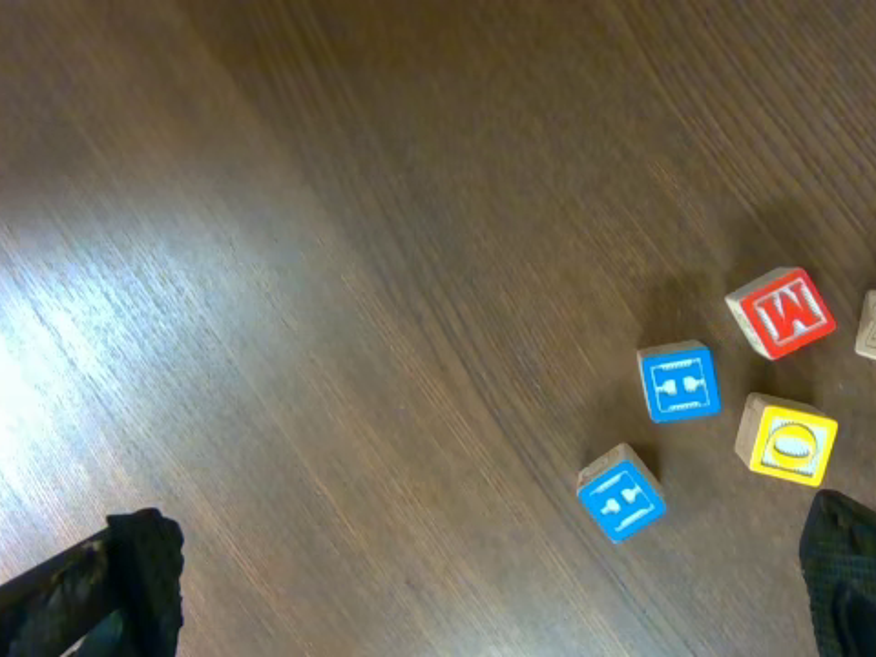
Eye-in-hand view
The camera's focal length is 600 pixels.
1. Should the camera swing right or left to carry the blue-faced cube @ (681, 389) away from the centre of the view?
left
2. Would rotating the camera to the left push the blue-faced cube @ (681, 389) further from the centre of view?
yes
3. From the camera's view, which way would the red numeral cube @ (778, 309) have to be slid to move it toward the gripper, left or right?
left
